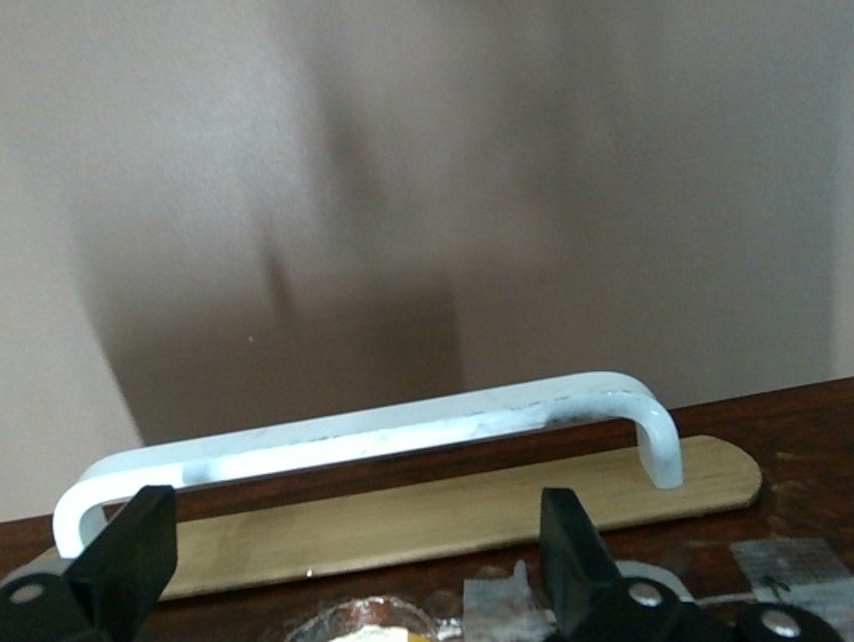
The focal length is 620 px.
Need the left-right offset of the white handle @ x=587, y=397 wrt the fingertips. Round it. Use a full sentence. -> Relative to the jaws, the side-to-side position of the white handle @ x=587, y=397 is 6 centimeters right.
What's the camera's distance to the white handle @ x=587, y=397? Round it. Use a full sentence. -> The camera's distance to the white handle @ x=587, y=397 comes out to 16 centimeters.
